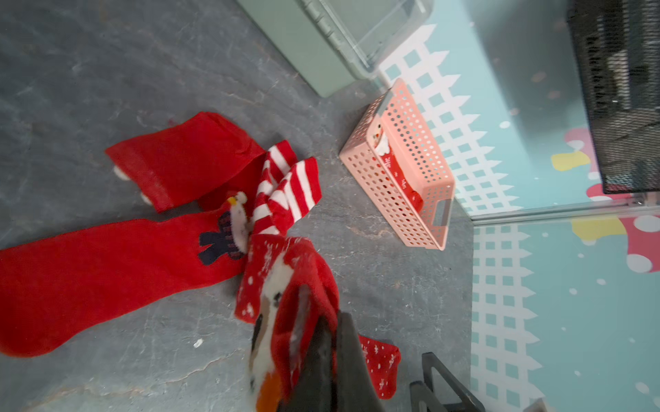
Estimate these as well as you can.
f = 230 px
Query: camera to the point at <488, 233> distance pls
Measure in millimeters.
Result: 882 mm
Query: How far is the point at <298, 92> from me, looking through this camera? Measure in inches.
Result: 15.4 in
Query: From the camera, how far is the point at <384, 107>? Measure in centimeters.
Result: 41.4 cm
